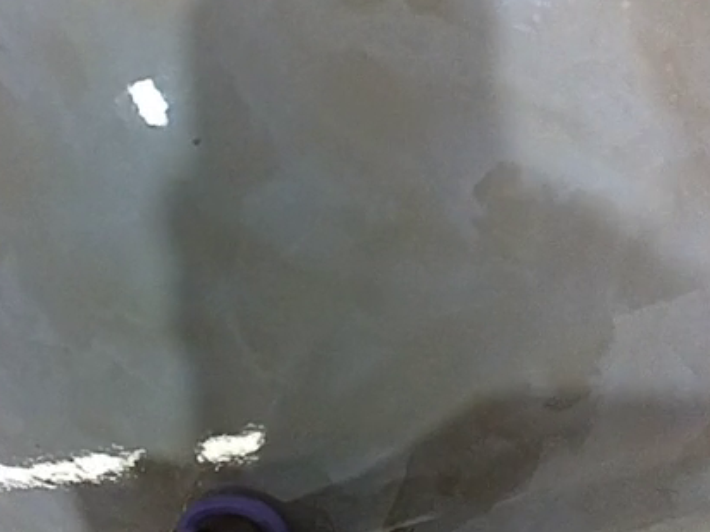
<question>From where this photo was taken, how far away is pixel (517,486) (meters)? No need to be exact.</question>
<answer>0.08 meters.</answer>
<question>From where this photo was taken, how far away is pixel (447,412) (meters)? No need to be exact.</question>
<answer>0.08 meters.</answer>
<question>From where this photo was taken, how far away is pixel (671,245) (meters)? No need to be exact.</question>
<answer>0.07 meters.</answer>
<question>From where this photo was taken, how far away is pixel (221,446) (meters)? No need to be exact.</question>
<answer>0.09 meters.</answer>
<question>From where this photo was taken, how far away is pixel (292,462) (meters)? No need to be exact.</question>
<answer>0.09 meters.</answer>
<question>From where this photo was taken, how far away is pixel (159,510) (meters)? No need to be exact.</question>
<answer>0.10 meters.</answer>
